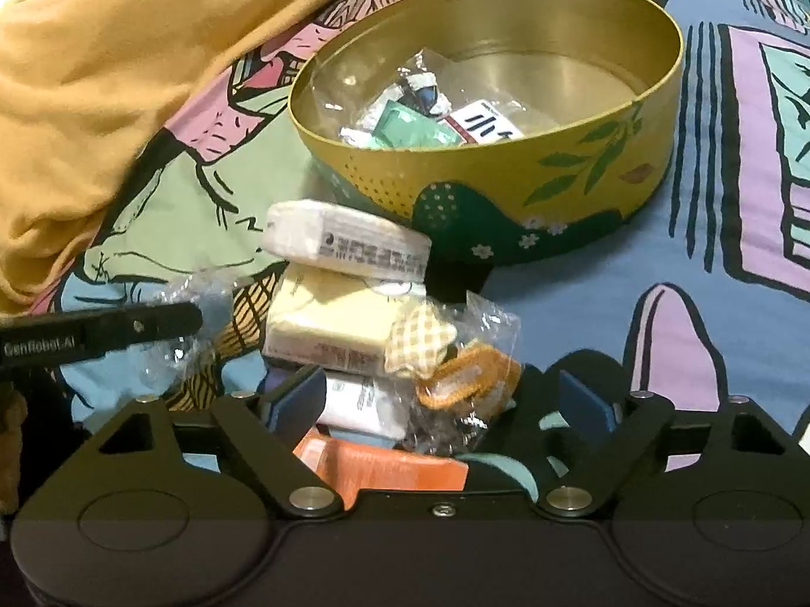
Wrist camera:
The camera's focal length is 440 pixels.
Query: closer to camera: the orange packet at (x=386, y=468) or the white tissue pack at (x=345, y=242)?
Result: The orange packet is nearer the lens.
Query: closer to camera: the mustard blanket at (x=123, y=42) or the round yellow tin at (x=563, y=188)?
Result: The round yellow tin is nearer the lens.
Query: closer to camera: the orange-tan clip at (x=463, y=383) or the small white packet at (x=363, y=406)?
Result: The orange-tan clip is nearer the lens.
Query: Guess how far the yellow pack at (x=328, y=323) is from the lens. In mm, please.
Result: It's 189 millimetres away.
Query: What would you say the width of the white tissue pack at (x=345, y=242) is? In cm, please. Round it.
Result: I'd put it at 3 centimetres.
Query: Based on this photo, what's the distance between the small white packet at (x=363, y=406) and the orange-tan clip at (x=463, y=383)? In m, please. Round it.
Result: I get 0.06 metres.
